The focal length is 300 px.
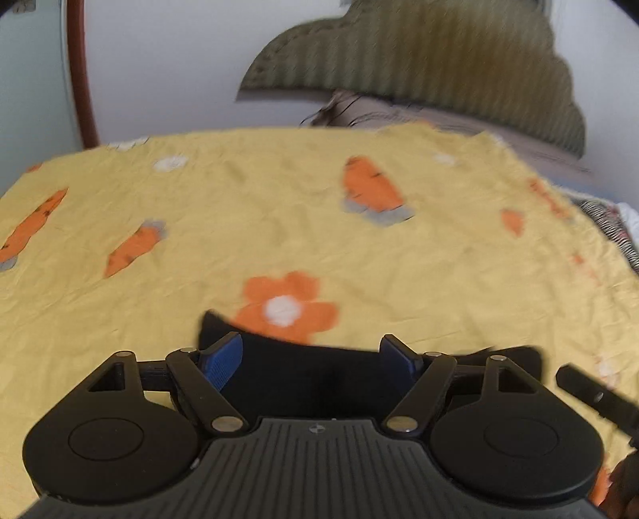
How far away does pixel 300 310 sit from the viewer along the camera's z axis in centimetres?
26.7

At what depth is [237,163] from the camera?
464 mm

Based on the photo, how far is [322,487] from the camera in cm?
4.1

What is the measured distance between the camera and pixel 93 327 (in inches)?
8.76

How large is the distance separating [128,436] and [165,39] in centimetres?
134.3

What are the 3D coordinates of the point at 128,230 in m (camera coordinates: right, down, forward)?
(-0.239, -0.049, 0.322)

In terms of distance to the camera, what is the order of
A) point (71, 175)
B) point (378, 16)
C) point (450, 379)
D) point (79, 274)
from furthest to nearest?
1. point (378, 16)
2. point (71, 175)
3. point (79, 274)
4. point (450, 379)

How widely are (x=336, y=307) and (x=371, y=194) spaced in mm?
219

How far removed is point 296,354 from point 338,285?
0.09 m

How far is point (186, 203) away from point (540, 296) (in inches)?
19.27

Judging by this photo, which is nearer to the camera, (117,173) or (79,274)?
(79,274)

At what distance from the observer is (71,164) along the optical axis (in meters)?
0.46

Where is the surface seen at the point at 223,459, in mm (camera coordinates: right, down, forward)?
(-18, 37, 47)

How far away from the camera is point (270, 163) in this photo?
18.50 inches

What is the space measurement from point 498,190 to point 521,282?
0.27m

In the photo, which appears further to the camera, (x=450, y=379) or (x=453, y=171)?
(x=453, y=171)

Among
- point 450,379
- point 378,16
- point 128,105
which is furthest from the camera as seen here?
point 128,105

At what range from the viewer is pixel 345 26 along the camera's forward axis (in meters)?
0.86

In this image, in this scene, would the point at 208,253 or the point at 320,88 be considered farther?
the point at 320,88

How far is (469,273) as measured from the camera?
32.6 centimetres

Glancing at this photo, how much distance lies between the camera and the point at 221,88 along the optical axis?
1.01m

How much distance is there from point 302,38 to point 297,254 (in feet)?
3.40

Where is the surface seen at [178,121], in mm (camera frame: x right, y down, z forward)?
(-597, -638, 1078)
